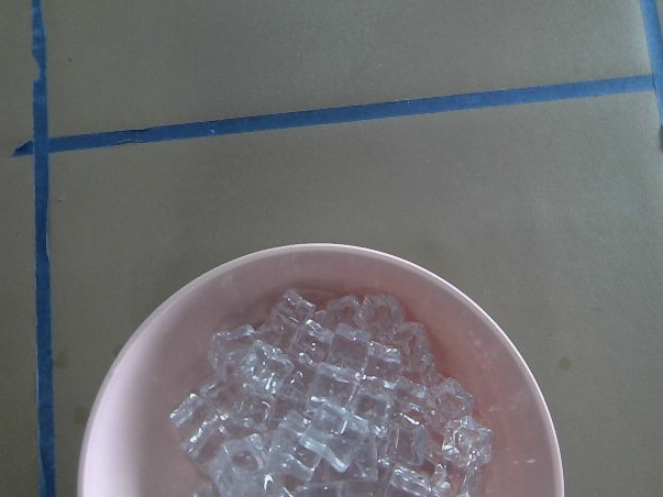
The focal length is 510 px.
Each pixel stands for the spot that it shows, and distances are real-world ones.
The direct distance between the spot at pixel <137, 128> and the spot at pixel <449, 300> works out to twenty-three centimetres.
The spot at pixel <75, 416> appears at a camera distance of thirty-two centimetres.
Relative to the camera, the spot at pixel <137, 128> sits at a depth of thirty-four centimetres.
From the viewpoint of this photo, the spot at pixel <295, 468> is twenty-six centimetres away.
From the viewpoint of this photo, the spot at pixel <146, 466> is twenty-six centimetres away.
